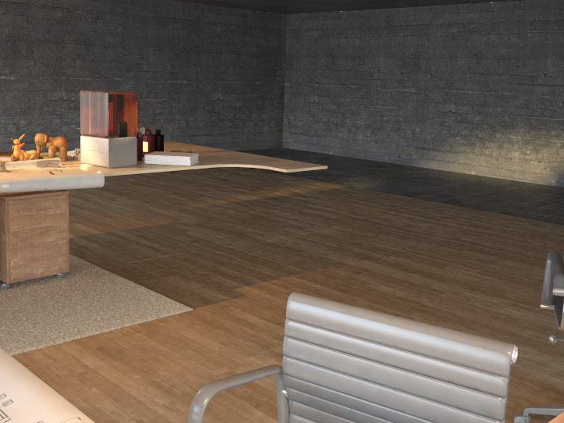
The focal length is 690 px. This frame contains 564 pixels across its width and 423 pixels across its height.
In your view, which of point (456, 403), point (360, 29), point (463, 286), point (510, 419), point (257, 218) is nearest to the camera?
point (456, 403)

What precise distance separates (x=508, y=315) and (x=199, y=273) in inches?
77.7

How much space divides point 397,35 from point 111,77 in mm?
4730

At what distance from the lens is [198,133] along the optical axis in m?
12.2

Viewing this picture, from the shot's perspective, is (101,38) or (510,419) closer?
(510,419)

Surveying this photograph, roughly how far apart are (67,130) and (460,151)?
20.0ft

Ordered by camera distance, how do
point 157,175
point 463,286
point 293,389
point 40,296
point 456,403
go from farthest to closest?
1. point 157,175
2. point 463,286
3. point 40,296
4. point 293,389
5. point 456,403

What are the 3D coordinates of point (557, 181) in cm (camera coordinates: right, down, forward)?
(388, -42, 965)

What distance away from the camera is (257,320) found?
3792 millimetres

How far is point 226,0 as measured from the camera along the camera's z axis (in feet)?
36.3

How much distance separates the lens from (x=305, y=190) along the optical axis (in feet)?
26.6

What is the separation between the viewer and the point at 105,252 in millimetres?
5088

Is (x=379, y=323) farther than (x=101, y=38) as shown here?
No

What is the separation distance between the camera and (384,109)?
1174cm

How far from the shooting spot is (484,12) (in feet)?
33.3

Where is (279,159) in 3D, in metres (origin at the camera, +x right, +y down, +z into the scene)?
(-0.02, -0.37, 4.88)

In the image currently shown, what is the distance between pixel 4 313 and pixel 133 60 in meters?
7.99

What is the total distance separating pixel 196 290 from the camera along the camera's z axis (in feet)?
14.0

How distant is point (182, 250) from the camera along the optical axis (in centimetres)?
522

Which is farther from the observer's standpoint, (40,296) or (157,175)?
(157,175)

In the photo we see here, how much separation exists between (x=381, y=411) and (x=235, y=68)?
38.2 ft

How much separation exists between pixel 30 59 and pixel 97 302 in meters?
7.08

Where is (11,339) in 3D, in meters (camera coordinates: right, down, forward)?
(-1.32, 0.62, 3.41)
